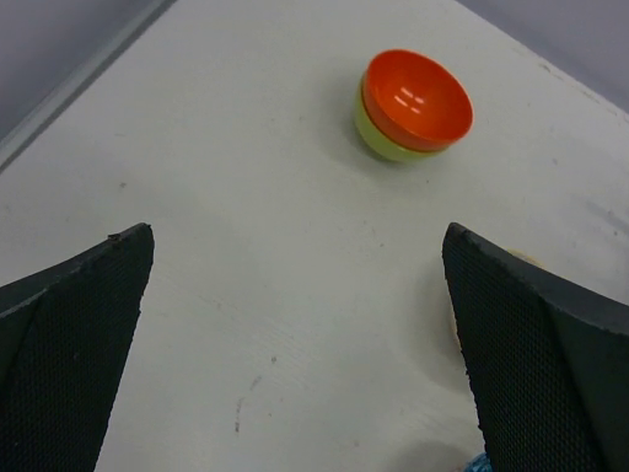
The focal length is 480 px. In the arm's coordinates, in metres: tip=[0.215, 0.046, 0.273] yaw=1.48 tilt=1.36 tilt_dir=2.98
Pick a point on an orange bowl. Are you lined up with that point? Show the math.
Orange bowl: at (418, 103)
Where the gripper would land if lowered straight down: (198, 371)
Offset right in the picture ≈ 0.183 m
Offset up in the picture ≈ 0.255 m
Picture right, in the arm's axes = (cos(yaw), sin(yaw)) = (cos(1.48), sin(1.48)) = (0.091, 0.996)
Picture up, in the arm's axes = (-sin(yaw), cos(yaw)) = (-0.996, 0.091)
Move = offset right × picture right + offset up × picture up = 0.183 × (0.091, 0.996) + 0.255 × (-0.996, 0.091) = (-0.237, 0.205) m
Target = tip + move = (0.215, 0.046) + (-0.237, 0.205) = (-0.022, 0.251) m
Distance to move = √((-0.237)² + 0.205²) = 0.313 m
Lined up (within 0.02 m)? 0.313 ≥ 0.02, so no
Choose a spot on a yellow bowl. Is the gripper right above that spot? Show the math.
Yellow bowl: at (391, 151)
Where the gripper would land if lowered straight down: (198, 371)
Offset right in the picture ≈ 0.150 m
Offset up in the picture ≈ 0.193 m
Picture right, in the arm's axes = (cos(yaw), sin(yaw)) = (cos(1.48), sin(1.48)) = (0.091, 0.996)
Picture up, in the arm's axes = (-sin(yaw), cos(yaw)) = (-0.996, 0.091)
Move = offset right × picture right + offset up × picture up = 0.150 × (0.091, 0.996) + 0.193 × (-0.996, 0.091) = (-0.179, 0.167) m
Target = tip + move = (0.215, 0.046) + (-0.179, 0.167) = (0.036, 0.213) m
Distance to move = √((-0.179)² + 0.167²) = 0.245 m
Lined up (within 0.02 m)? 0.245 ≥ 0.02, so no
